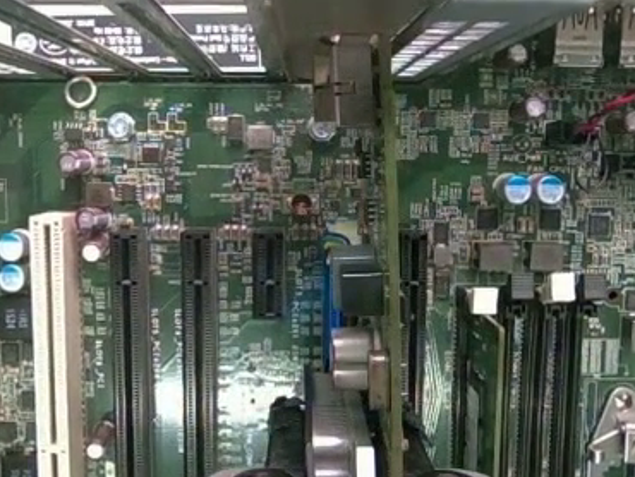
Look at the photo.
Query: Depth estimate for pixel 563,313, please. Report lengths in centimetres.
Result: 20 cm
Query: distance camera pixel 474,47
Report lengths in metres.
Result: 0.13 m
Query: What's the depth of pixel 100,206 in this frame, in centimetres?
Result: 19 cm
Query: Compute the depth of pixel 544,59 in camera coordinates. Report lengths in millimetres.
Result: 185 mm
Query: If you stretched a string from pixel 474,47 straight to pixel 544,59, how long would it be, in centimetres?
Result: 7 cm
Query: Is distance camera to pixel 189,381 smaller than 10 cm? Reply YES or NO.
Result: NO
